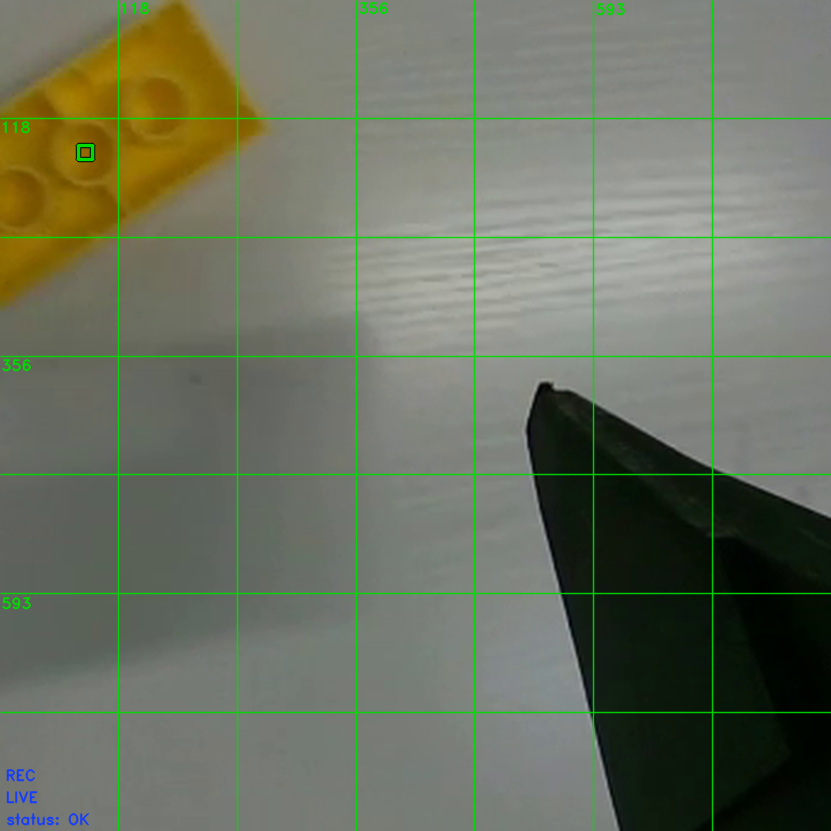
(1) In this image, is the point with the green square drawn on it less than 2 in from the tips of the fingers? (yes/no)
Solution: no
